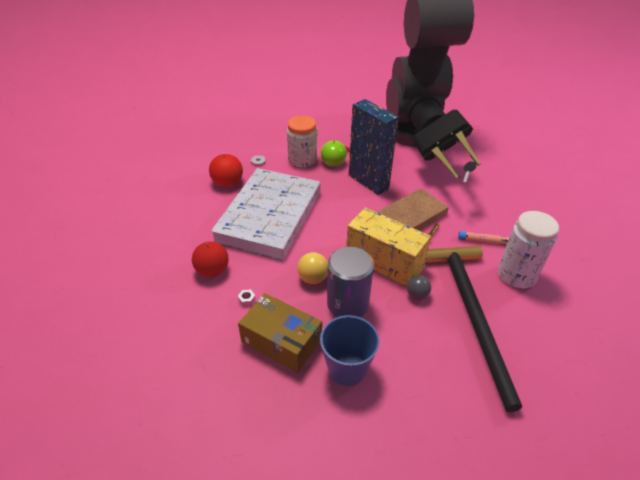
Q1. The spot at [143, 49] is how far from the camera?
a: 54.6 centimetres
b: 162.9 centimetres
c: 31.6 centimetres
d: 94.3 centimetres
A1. b: 162.9 centimetres

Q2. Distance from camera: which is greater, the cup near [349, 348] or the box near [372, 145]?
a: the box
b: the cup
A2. a: the box

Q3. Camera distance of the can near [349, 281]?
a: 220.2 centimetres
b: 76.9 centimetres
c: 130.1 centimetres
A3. b: 76.9 centimetres

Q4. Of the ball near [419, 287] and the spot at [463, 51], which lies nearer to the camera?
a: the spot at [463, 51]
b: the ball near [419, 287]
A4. b: the ball near [419, 287]

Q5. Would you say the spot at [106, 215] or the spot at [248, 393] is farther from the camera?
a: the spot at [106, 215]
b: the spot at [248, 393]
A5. a: the spot at [106, 215]

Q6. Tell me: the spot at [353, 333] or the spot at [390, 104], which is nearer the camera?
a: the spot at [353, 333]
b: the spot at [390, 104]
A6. a: the spot at [353, 333]

